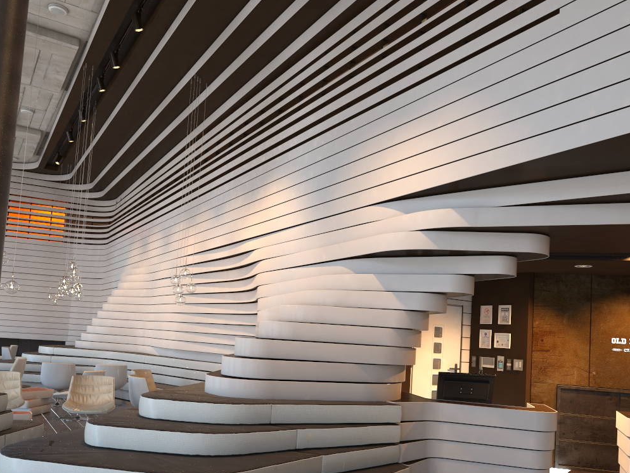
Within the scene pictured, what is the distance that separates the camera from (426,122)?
5310mm

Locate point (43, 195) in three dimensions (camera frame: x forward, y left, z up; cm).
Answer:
(1732, 834, 124)

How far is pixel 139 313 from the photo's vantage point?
12.4 m

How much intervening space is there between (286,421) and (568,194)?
2.94 metres

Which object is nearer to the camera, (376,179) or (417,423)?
(417,423)

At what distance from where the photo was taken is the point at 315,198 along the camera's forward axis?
6.82 m

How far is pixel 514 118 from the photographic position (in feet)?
14.5

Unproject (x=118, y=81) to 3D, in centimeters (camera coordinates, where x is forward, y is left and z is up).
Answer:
(1062, 361, 283)

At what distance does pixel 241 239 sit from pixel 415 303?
3.84 metres

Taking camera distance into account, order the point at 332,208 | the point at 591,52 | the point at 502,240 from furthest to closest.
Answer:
the point at 332,208 > the point at 502,240 > the point at 591,52

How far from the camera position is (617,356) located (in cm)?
708

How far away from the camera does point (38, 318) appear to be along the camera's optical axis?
16.7 meters

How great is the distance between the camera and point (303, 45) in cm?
753

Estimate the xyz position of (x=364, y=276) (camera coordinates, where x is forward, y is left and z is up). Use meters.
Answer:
(5.66, -0.50, -0.40)

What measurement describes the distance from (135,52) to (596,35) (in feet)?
24.8

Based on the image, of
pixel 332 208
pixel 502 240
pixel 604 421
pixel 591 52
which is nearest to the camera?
pixel 591 52

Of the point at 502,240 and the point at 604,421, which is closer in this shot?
the point at 502,240

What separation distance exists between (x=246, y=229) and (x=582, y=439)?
5400mm

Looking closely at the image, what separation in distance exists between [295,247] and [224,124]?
12.7ft

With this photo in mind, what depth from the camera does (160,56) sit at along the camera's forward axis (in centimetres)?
920

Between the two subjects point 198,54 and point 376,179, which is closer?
point 376,179

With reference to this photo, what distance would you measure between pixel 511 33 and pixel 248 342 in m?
3.40

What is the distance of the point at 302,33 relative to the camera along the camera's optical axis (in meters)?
7.60
